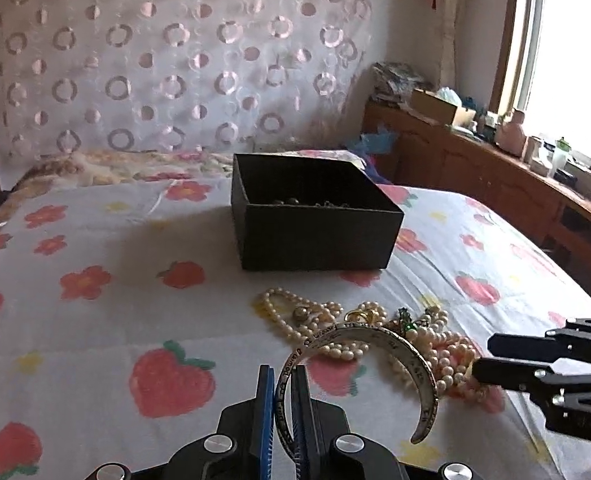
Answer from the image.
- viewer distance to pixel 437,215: 44.1 centimetres
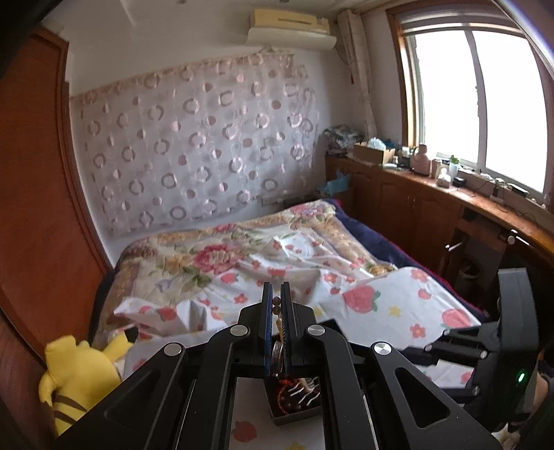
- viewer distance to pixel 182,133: 156.7 centimetres
